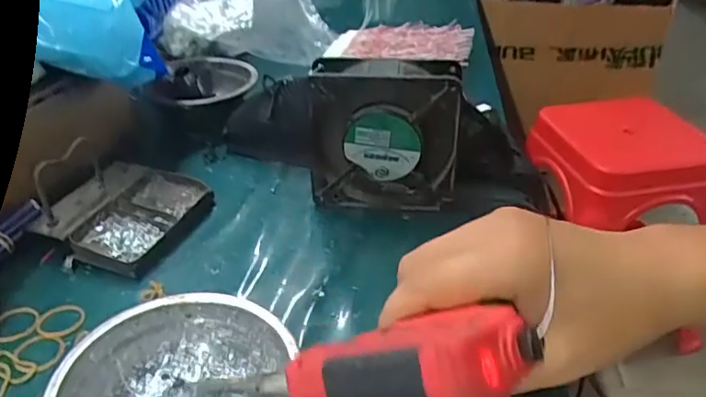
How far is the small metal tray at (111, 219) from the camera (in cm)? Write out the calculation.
Endpoints: (30, 230), (213, 193)
Real size ≈ 15.2 cm
Size in pixels = √((213 - 30)² + (230 - 193)²) = 187 px
Focal length ≈ 580 px
Distance from the camera = focal length × real size / size in pixels = 580 × 15.2 / 187 = 47.1 cm
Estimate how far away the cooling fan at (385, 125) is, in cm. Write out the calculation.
Endpoints: (310, 135), (459, 134)
Real size ≈ 12.1 cm
Size in pixels = √((459 - 310)² + (135 - 134)²) = 149 px
Distance from the camera = focal length × real size / size in pixels = 580 × 12.1 / 149 = 47.1 cm
